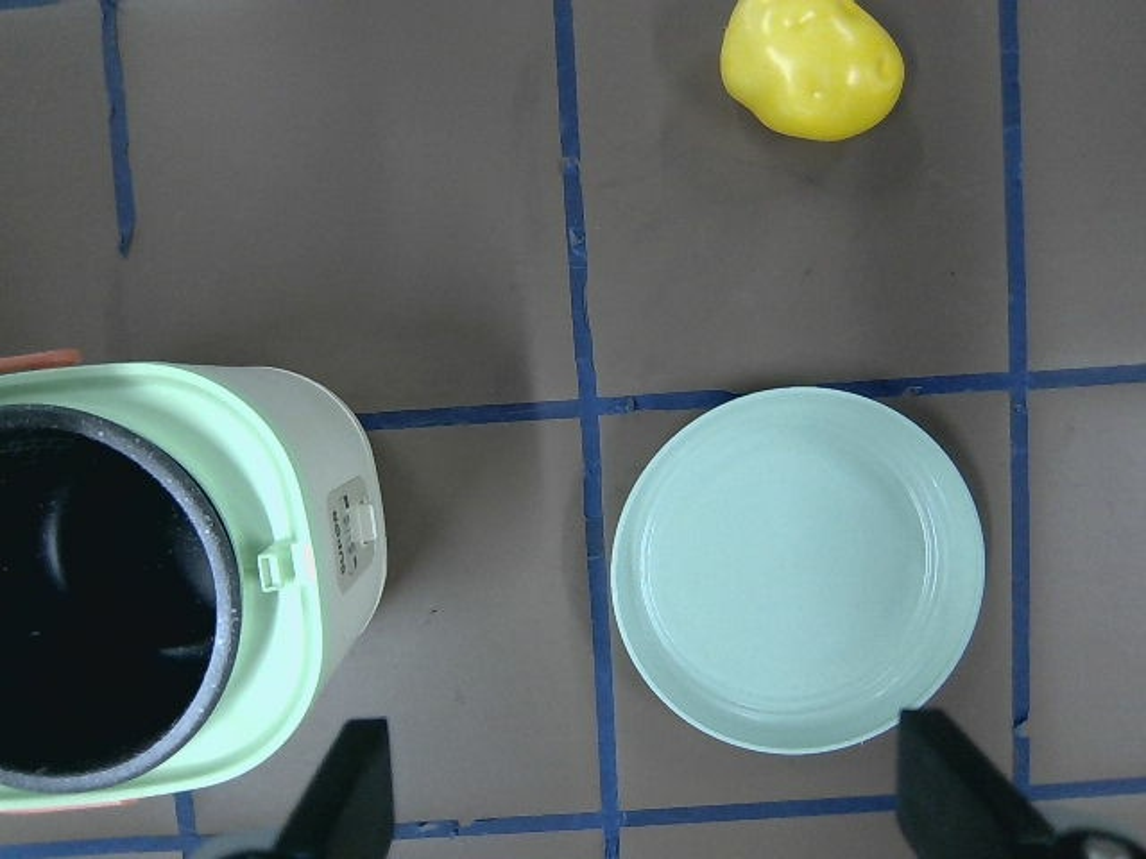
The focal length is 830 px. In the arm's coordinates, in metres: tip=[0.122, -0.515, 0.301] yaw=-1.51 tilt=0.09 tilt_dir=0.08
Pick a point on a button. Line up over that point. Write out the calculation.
Button: pixel (357, 523)
Where the gripper would land: (601, 518)
Error right in the image ≈ -0.114 m
Error up in the image ≈ 0.011 m
Image right, in the arm's axes = (cos(yaw), sin(yaw)) = (cos(-1.51), sin(-1.51)) = (0.061, -0.998)
Image up, in the arm's axes = (-sin(yaw), cos(yaw)) = (0.998, 0.061)
Move = error right × image right + error up × image up = -0.114 × (0.061, -0.998) + 0.011 × (0.998, 0.061) = (0.004, 0.114) m
New position = tip + move = (0.122, -0.515) + (0.004, 0.114) = (0.126, -0.401) m
Length of the move = √(0.004² + 0.114²) = 0.114 m
Lined up before the move (within 0.02 m)? 0.114 ≥ 0.02, so no
